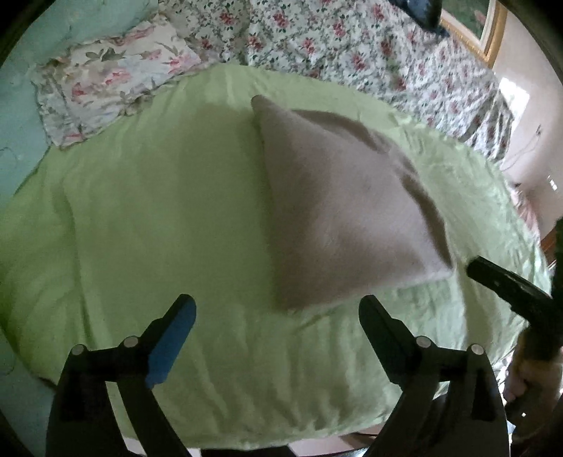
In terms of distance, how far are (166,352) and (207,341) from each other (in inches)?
3.95

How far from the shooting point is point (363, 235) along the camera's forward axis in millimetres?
184

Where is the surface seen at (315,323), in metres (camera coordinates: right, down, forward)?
(0.035, 0.081, 0.186)

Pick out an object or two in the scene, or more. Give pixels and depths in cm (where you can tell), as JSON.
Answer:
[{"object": "folded beige knit garment", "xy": [337, 210], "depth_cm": 19.3}, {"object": "light green sheet", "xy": [158, 218], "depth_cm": 21.2}, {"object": "floral pillow", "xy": [105, 88]}]

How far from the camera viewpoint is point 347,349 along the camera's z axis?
0.576ft

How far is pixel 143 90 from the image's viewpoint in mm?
325

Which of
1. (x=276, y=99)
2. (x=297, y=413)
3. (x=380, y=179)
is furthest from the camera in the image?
(x=276, y=99)

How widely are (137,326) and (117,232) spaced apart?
10.6cm

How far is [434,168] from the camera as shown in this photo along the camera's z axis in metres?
0.430

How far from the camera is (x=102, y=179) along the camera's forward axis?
219 millimetres

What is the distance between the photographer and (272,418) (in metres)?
0.132

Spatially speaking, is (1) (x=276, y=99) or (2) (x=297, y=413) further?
(1) (x=276, y=99)

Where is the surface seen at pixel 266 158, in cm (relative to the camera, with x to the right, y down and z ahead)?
(-1.4, -9.6, 26.1)

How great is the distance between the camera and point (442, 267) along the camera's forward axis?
200 mm

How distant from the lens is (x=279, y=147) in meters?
0.248

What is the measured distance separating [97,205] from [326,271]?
0.893ft

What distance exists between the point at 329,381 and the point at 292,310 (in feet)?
0.249

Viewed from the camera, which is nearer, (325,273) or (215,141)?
(325,273)
